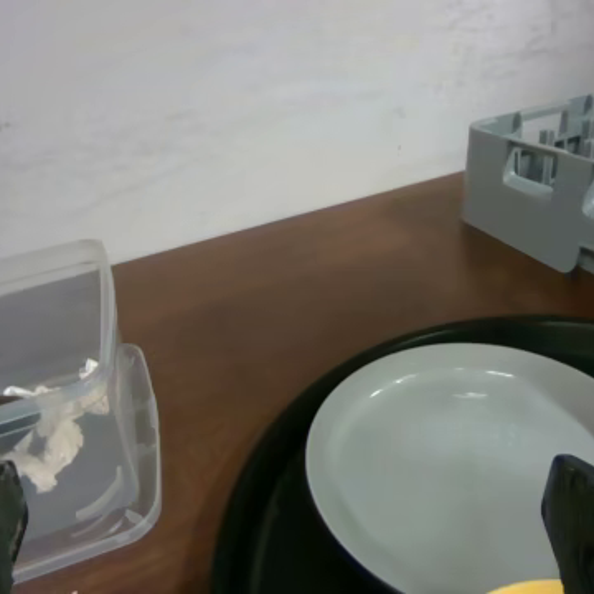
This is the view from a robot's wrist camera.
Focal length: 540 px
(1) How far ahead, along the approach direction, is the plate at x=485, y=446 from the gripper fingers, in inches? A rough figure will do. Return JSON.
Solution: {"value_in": 7}
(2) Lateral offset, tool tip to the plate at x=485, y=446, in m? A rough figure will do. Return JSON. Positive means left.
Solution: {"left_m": -0.12}
